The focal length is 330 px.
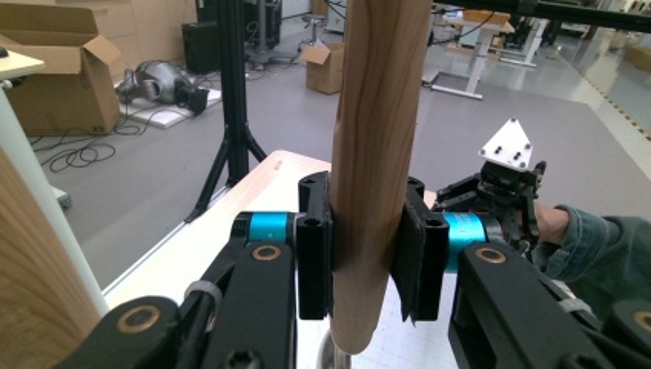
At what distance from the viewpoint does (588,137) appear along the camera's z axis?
277.0 centimetres

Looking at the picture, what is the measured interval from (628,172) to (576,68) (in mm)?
3223

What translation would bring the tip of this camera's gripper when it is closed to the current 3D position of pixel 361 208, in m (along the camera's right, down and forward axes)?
(-0.001, 0.000, -0.029)

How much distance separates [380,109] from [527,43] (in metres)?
5.708

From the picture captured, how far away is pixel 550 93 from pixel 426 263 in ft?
15.198

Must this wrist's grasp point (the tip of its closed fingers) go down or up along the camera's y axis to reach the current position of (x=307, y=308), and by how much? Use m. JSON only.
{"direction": "down", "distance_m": 0.025}

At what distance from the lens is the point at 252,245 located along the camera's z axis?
0.073 meters

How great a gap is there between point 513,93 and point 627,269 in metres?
3.789

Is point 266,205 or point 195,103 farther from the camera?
point 195,103

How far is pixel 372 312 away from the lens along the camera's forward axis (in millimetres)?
106

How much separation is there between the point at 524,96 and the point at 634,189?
1765 mm

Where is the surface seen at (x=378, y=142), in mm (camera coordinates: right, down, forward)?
(12, -9, 75)

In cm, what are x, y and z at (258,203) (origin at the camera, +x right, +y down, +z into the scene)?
(-13.1, 4.1, 66.1)

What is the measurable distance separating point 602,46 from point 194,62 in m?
6.304

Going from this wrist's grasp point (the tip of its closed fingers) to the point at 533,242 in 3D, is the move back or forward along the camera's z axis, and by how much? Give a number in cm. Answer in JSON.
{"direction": "forward", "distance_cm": 26.1}

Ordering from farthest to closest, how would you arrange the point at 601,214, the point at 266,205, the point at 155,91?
the point at 155,91 > the point at 601,214 > the point at 266,205

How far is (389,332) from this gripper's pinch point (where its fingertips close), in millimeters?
406

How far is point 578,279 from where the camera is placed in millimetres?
449

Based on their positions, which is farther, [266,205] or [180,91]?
[180,91]

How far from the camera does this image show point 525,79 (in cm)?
420.2

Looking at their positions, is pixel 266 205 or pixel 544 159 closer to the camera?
pixel 266 205

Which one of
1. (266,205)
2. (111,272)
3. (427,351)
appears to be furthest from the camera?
(111,272)

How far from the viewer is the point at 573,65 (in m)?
4.801

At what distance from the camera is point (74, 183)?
1.621 m

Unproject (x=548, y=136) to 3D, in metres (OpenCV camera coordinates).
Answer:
(1.846, -0.385, 2.716)

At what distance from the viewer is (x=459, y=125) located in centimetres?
269.5

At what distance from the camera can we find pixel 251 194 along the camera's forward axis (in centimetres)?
69.0
